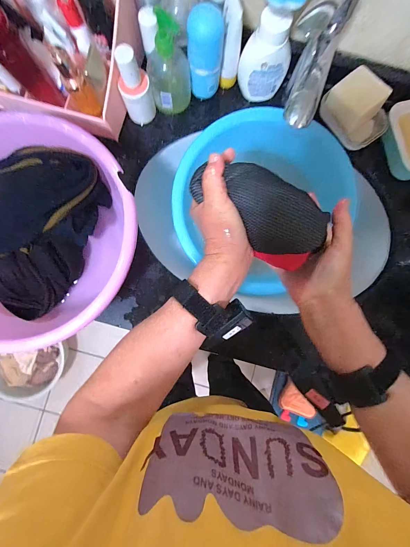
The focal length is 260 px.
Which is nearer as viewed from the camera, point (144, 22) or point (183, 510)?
point (183, 510)

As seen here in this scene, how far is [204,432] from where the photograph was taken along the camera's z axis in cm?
22.7

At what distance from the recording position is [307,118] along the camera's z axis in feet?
1.225

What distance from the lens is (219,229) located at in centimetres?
26.4

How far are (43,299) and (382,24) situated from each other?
67.1 cm

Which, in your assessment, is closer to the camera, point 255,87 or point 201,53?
point 201,53

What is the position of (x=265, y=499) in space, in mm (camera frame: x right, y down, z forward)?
(45, 168, 193)

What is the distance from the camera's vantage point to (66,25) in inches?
15.15

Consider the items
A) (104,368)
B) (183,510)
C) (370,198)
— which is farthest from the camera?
(370,198)

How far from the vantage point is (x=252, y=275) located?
50.0cm

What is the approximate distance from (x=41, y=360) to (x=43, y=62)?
1133 millimetres

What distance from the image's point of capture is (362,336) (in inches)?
10.36

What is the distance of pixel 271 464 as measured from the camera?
209 mm

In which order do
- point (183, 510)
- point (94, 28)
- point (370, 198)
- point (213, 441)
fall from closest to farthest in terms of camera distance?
point (183, 510) → point (213, 441) → point (94, 28) → point (370, 198)

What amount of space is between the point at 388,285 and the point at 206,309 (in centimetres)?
39.6

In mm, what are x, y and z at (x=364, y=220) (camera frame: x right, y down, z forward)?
(301, -100, 487)

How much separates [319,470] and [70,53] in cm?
60.2

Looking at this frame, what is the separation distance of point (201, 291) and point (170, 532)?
0.572ft

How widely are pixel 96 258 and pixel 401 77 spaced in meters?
0.612

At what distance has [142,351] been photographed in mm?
249

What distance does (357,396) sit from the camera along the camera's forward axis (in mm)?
261

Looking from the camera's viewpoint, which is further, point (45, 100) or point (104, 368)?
point (45, 100)

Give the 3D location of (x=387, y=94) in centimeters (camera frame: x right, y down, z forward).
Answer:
(29.4, -28.9, 41.7)
